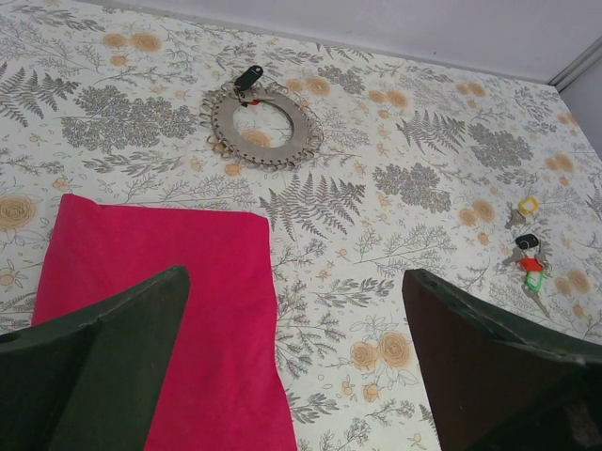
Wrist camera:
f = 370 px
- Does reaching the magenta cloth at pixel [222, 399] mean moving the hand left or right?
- Going by the photo, left.
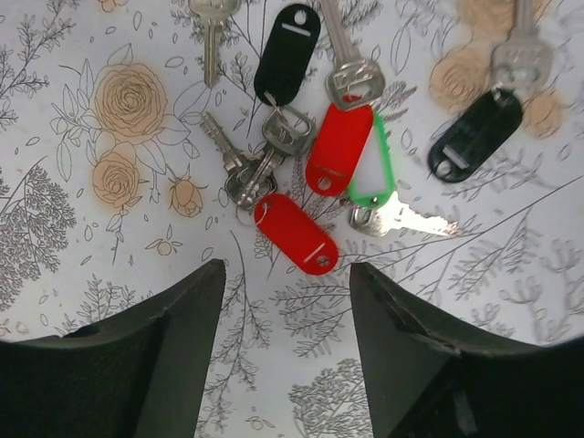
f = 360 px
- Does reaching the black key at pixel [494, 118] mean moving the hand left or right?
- Going by the photo, right.
